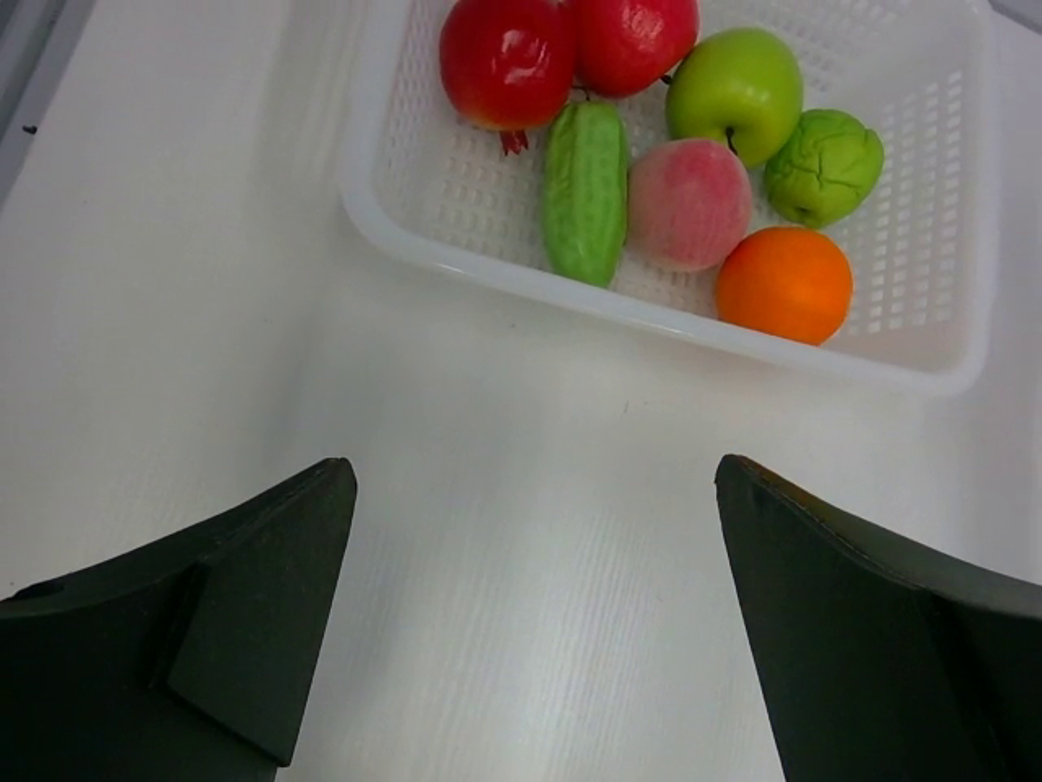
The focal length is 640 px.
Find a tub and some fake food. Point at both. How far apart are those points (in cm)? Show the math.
Tub: pixel (652, 315), depth ≈ 28.9 cm
Fake food: pixel (692, 199), depth ≈ 34.0 cm
Difference in the image plane ≈ 7.5 cm
Depth difference = 34.0 - 28.9 = 5.1 cm
Distance = √(difference in the image plane² + depth difference²) = √(7.5² + 5.1²) = 9.1 cm
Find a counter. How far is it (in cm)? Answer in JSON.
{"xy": [521, 654], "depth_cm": 35.6}
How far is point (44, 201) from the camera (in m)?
0.324
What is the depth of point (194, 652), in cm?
8.2
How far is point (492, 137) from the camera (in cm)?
38.9
